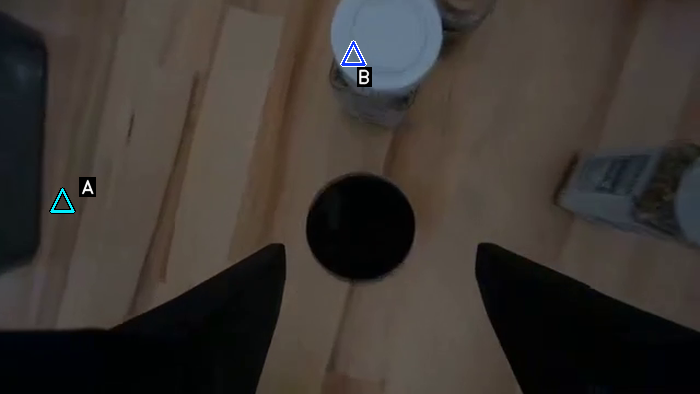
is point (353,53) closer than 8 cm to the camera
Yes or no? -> No
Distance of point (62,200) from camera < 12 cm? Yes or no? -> No
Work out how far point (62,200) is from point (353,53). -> Between point (62,200) and point (353,53), the distance is 25.5 cm.
